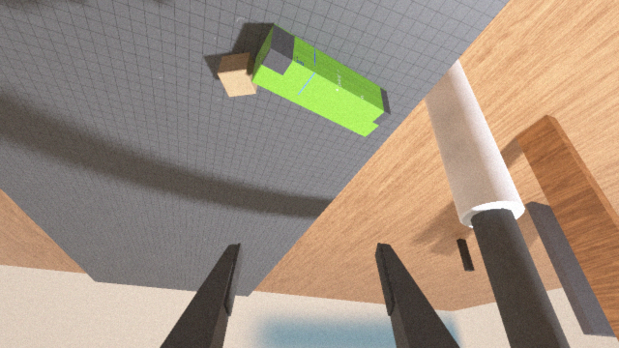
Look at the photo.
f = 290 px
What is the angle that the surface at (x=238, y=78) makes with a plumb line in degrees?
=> 90
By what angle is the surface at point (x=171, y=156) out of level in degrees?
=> 0
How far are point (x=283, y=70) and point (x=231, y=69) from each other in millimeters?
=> 48
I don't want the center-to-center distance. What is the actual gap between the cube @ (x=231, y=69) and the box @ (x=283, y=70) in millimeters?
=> 4
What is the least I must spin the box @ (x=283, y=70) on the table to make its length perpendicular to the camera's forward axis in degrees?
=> 32
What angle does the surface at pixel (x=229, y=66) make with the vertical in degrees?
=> 0
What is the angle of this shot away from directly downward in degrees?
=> 56
